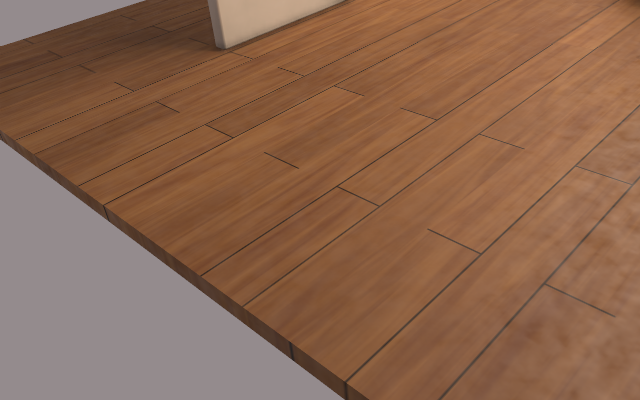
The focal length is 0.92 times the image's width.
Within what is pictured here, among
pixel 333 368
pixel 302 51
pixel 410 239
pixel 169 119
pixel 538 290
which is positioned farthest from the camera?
pixel 302 51

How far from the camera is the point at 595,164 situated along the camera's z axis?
139.2 cm

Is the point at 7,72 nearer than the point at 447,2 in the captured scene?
Yes

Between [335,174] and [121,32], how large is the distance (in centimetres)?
146.2

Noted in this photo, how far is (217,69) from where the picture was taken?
6.703 feet

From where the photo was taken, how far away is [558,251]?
1157 millimetres

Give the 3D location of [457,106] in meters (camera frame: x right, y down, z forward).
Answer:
(0.391, -0.266, 1.683)

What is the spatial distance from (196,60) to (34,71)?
0.601 m

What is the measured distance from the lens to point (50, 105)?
6.255ft

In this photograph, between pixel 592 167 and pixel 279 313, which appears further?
pixel 592 167

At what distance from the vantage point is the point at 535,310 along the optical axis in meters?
1.038

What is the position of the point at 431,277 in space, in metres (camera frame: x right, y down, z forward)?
(0.212, 0.147, 1.125)

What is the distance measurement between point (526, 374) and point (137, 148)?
1.159 meters

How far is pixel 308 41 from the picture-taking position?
219.5 centimetres

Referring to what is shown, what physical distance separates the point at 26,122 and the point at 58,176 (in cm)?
36.4

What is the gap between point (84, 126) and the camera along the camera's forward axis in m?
1.764

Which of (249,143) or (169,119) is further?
(169,119)

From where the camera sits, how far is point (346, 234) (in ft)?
4.105

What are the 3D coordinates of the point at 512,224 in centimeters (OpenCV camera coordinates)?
(40.2, 5.1, 123.5)

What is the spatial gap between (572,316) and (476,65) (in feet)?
3.570

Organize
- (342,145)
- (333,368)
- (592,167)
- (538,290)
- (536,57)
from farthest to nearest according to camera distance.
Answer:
1. (536,57)
2. (342,145)
3. (592,167)
4. (538,290)
5. (333,368)

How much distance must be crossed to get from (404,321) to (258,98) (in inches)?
39.62

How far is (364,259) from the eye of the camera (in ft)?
3.879
